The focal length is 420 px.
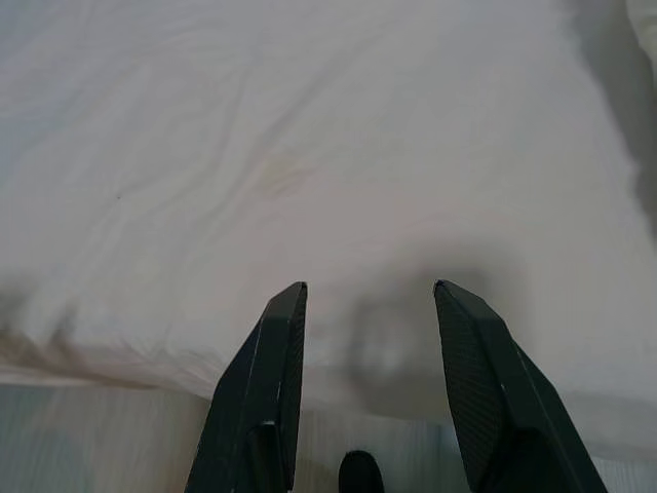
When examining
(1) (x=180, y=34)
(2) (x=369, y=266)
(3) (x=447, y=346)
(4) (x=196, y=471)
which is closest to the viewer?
(4) (x=196, y=471)

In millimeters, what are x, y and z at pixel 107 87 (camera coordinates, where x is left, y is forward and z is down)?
(182, 347, -128)

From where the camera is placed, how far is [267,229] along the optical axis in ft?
0.75

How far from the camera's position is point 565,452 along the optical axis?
0.06 m

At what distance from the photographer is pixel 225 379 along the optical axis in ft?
0.24

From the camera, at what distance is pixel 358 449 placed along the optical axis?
2.163ft

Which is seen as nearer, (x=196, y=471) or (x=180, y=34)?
(x=196, y=471)

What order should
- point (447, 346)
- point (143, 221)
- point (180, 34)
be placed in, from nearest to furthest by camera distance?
point (447, 346), point (143, 221), point (180, 34)

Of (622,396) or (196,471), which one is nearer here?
(196,471)

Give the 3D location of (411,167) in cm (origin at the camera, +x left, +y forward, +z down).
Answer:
(-4.4, 21.1, -3.7)

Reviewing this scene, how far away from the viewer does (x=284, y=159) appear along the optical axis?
24.6cm

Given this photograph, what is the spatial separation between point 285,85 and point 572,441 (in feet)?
0.83

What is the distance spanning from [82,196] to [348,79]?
0.676 ft

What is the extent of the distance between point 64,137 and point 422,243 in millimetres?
309

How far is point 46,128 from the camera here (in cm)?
35.4

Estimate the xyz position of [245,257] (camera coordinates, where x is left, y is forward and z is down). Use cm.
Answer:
(4.3, 22.8, 0.9)

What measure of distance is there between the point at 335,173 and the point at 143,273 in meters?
0.13

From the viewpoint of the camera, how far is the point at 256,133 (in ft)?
0.86

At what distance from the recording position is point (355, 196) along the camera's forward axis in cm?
21.7

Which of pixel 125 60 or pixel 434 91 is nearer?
pixel 434 91

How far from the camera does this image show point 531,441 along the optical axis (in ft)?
0.22

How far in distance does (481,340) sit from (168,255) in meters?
0.21

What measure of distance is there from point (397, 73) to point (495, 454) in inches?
8.52
